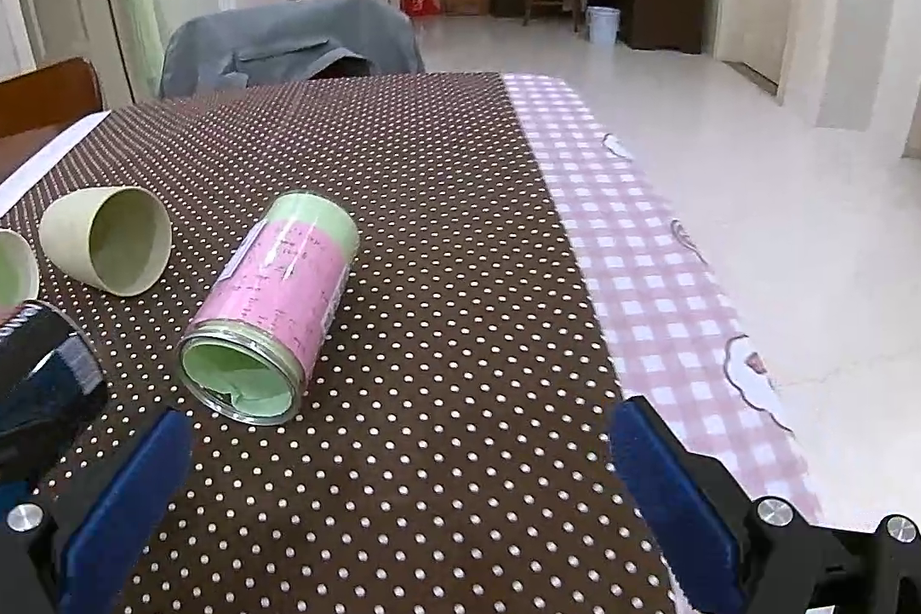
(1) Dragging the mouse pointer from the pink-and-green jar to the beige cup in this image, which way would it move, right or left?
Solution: left
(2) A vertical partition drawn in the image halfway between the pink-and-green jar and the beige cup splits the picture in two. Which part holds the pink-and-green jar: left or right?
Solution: right
